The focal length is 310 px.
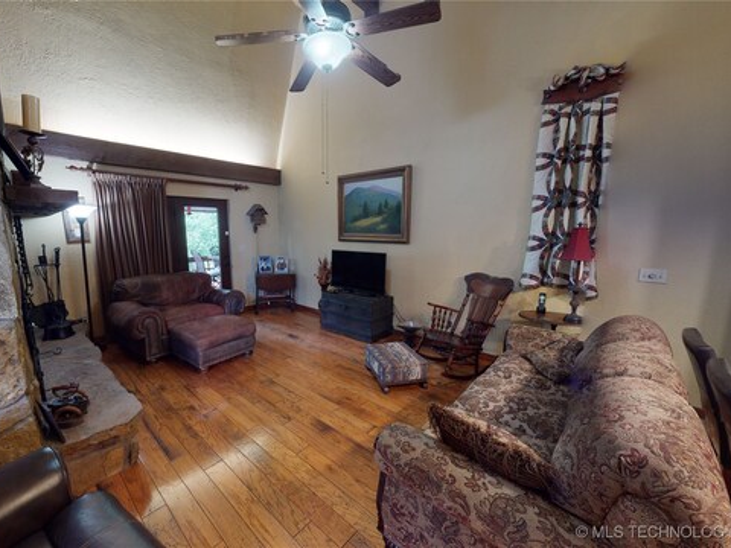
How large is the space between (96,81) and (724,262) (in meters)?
5.66

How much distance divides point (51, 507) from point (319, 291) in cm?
409

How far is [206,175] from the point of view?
413cm

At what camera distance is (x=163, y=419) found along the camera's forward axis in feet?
6.82

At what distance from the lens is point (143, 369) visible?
9.11 ft

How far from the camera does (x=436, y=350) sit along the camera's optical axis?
3634mm

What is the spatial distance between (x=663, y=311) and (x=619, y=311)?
0.81ft

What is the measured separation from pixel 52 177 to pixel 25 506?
3.58 metres

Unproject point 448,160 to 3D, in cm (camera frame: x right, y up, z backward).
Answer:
(82, 125, -353)

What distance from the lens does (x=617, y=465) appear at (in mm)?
855

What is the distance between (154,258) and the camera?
370 cm

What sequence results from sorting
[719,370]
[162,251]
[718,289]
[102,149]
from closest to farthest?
[719,370], [718,289], [102,149], [162,251]

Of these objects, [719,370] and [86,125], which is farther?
[86,125]

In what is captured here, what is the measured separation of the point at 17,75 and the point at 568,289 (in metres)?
5.46

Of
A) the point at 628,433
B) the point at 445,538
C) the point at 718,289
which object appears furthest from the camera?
the point at 718,289

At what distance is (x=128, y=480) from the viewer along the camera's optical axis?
155 cm

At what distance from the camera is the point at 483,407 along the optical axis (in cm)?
187

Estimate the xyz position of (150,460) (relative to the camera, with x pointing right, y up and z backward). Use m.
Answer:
(-1.36, -1.16, -1.71)

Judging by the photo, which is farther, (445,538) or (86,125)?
(86,125)

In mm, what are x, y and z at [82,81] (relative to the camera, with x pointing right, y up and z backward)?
(-2971, 2012, -2744)

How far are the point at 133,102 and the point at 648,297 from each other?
5.38 metres

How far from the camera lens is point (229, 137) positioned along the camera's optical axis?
4.26 m

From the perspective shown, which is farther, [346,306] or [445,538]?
[346,306]
